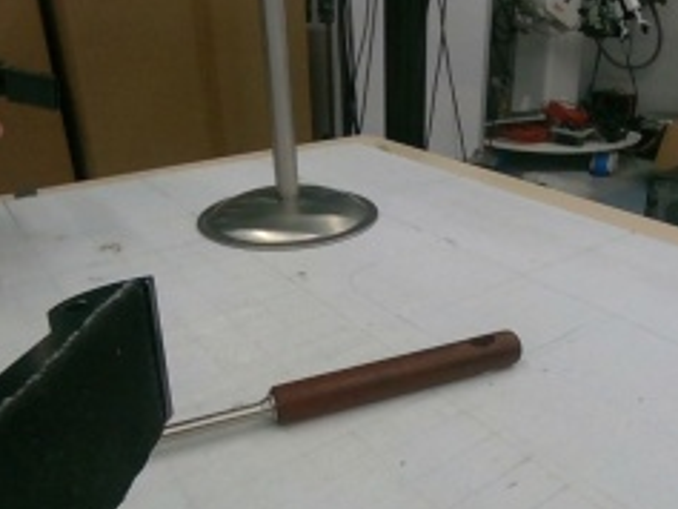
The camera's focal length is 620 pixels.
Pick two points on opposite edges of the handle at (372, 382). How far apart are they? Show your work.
Actual span ~ 12.0 cm
Opposite edges: (276, 406), (518, 347)
Apparent span = sqrt((518 - 276)**2 + (406 - 347)**2) = 249 px
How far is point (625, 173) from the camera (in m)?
2.884
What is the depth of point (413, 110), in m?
1.544
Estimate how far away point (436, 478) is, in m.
0.239
